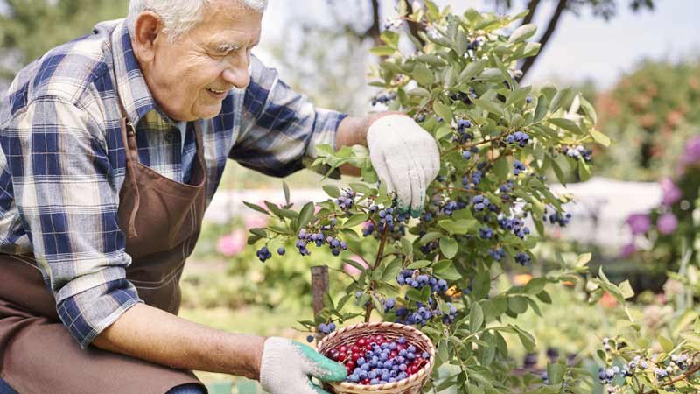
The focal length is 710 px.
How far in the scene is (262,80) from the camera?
1.80m

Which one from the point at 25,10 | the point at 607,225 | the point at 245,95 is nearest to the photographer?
the point at 245,95

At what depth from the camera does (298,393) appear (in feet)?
4.09

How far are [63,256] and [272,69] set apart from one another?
29.4 inches

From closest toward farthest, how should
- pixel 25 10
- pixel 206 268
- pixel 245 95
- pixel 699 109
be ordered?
pixel 245 95, pixel 206 268, pixel 699 109, pixel 25 10

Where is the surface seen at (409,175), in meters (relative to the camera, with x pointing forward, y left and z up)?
(1.47, -0.12, 0.04)

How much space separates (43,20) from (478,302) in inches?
663

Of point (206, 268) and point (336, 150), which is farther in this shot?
point (206, 268)

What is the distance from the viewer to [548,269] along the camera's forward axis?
5.13m

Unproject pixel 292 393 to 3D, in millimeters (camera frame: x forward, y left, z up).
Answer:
(1249, 100, -344)

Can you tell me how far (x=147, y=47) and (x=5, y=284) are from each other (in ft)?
1.89

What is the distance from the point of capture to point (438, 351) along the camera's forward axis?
145cm

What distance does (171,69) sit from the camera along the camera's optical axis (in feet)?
4.71

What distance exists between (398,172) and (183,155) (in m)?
0.50

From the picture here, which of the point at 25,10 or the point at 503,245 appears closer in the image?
the point at 503,245

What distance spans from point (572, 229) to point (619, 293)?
183 inches

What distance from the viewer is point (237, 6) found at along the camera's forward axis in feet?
4.45

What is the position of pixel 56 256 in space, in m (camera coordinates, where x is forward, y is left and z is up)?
(1.33, 0.55, -0.11)

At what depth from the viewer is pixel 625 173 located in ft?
31.6

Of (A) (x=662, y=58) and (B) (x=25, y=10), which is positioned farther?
(B) (x=25, y=10)

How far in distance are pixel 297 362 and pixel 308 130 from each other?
737mm

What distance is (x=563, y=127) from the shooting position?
1497 millimetres

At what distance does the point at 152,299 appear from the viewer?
5.33 ft
